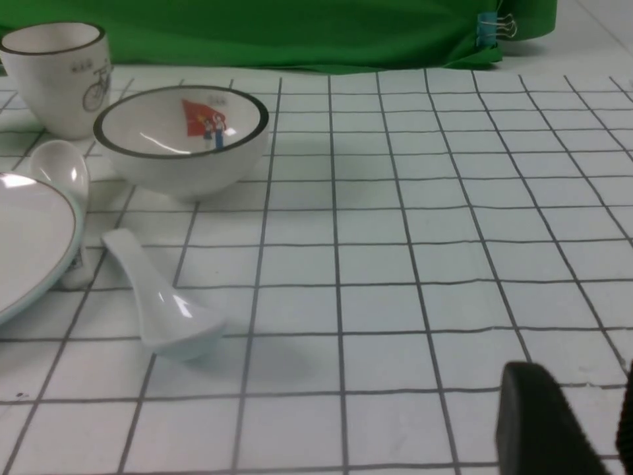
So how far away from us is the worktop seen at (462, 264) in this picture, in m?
I'd estimate 0.359 m.
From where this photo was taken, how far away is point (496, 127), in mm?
Depth: 504 mm.
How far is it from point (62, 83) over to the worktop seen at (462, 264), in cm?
It's about 31.2 cm.
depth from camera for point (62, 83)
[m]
About 0.447 m from the camera.
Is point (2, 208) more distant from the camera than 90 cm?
no
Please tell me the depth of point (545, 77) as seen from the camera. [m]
It's 0.596 m away.
